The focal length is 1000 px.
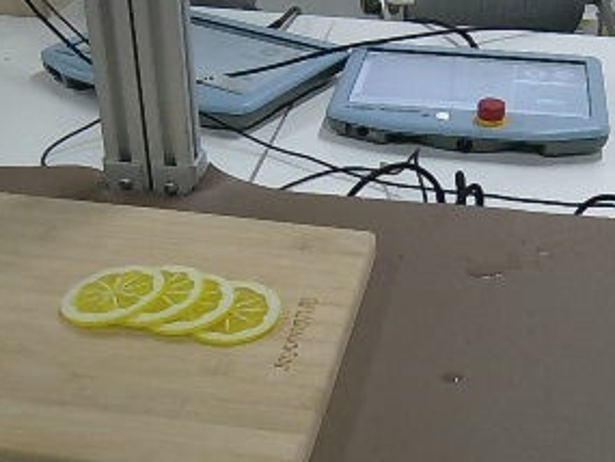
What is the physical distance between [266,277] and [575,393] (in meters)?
0.200

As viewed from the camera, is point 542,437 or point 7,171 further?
point 7,171

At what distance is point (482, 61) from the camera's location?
117.1 cm

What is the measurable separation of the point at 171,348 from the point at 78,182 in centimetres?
23.0

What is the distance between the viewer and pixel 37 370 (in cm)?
54.7

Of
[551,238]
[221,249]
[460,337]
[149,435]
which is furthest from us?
[551,238]

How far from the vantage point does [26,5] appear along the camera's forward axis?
1377 mm

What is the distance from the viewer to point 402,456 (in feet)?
1.660

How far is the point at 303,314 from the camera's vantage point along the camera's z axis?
584 millimetres

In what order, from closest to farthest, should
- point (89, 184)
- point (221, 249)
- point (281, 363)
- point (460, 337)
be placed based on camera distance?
point (281, 363) < point (460, 337) < point (221, 249) < point (89, 184)

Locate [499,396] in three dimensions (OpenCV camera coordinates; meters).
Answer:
(0.106, 0.092, 0.544)

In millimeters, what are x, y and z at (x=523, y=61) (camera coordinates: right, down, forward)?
(255, -201, 1171)

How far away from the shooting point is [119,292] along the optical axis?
596 mm

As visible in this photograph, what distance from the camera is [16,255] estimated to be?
646 millimetres

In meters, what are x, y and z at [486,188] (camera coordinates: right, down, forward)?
(0.174, -0.042, 0.965)

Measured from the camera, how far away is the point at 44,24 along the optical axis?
4.466 ft

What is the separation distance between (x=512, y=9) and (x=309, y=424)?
1688mm

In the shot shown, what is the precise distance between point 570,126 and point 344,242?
1.499 feet

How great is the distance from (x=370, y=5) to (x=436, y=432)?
1.510 meters

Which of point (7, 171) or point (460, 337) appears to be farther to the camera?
point (7, 171)

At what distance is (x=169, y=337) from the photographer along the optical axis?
1.866ft

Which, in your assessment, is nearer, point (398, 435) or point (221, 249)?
point (398, 435)

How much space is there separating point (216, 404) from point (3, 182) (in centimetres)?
31.0
